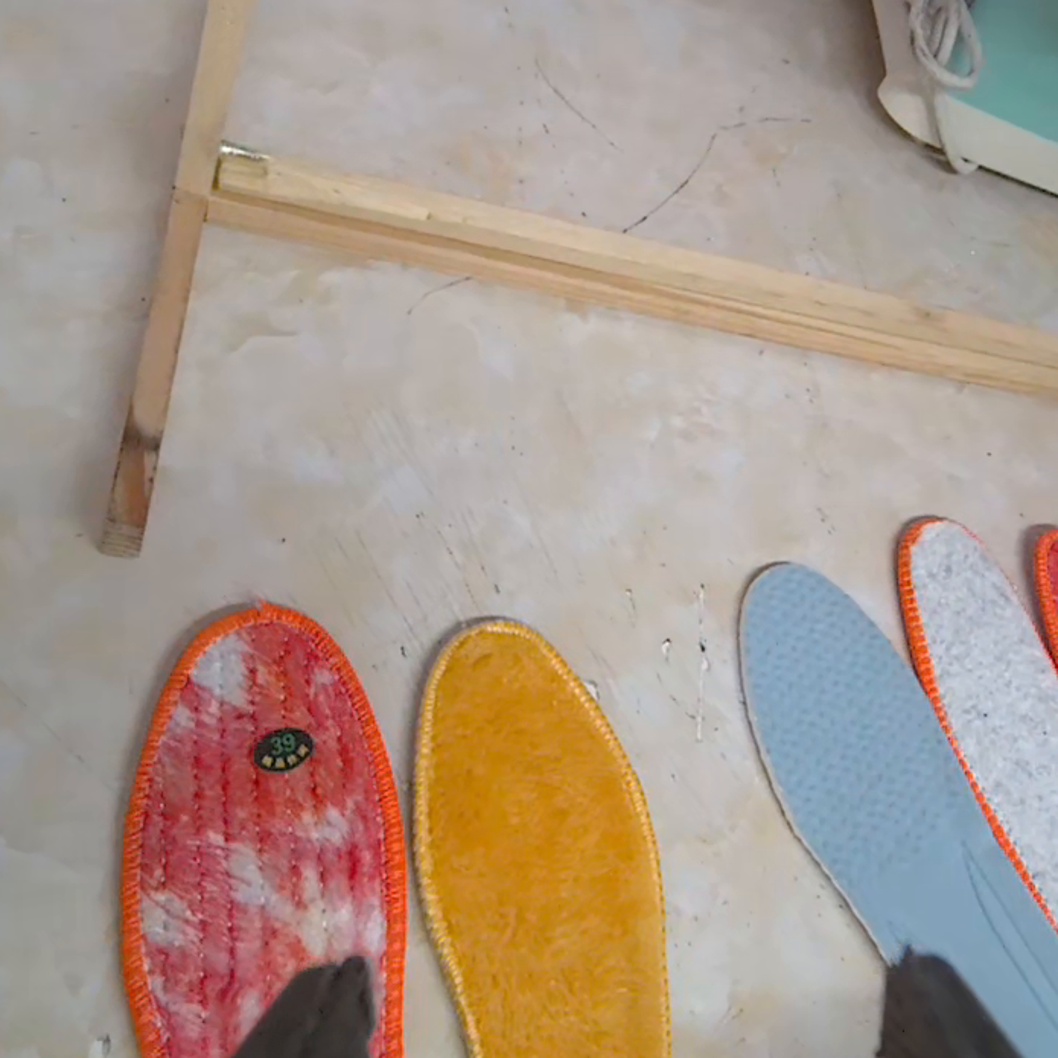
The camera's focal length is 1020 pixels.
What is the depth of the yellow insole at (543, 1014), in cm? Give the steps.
Actual span ≈ 6.4 cm
Endpoints: (464, 1025), (667, 999)
Span in the image = √((667 - 464)² + (1025 - 999)²) = 205 px
Depth = focal length × actual span / span in the image = 1020 × 6.4 / 205 = 31.8 cm
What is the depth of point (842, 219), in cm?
54.8
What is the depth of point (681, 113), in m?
0.539
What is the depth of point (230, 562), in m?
0.342
